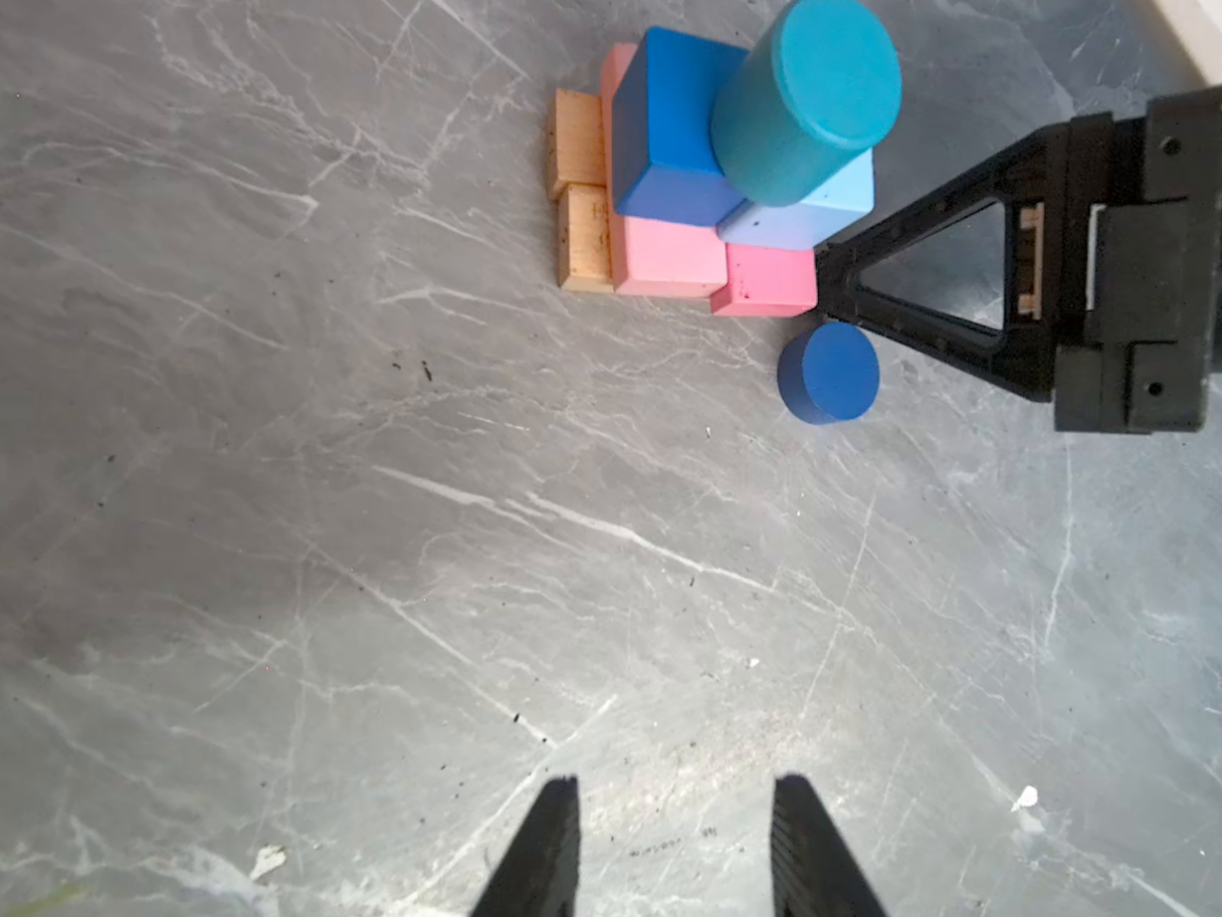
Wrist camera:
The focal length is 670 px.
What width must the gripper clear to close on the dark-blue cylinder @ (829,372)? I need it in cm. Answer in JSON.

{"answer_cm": 3.4}

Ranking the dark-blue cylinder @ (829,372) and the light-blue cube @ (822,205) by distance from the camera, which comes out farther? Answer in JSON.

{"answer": "dark-blue cylinder"}

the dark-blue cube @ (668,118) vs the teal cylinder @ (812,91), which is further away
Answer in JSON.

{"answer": "dark-blue cube"}

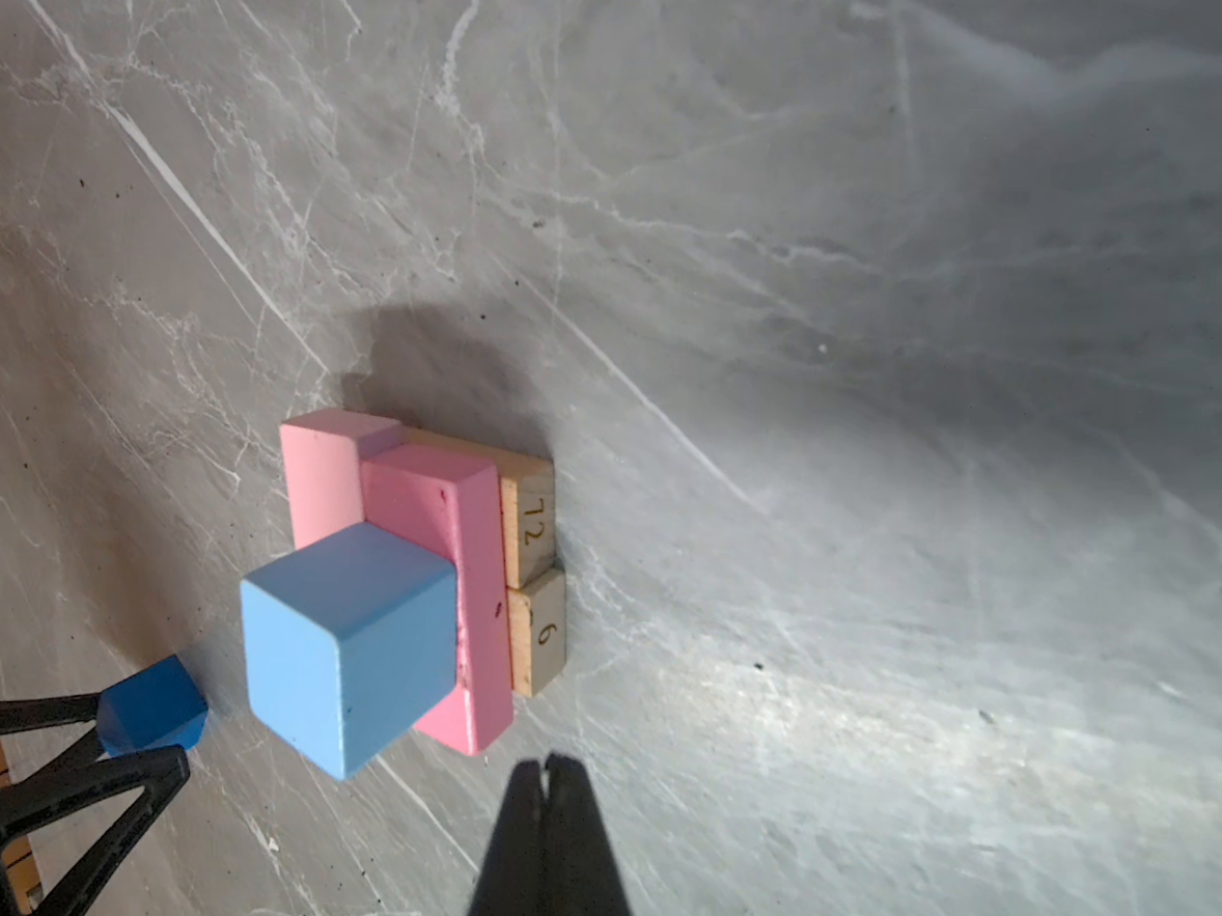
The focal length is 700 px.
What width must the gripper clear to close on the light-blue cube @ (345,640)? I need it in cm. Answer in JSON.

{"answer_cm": 4.7}

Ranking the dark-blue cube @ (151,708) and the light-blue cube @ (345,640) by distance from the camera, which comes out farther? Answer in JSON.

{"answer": "dark-blue cube"}

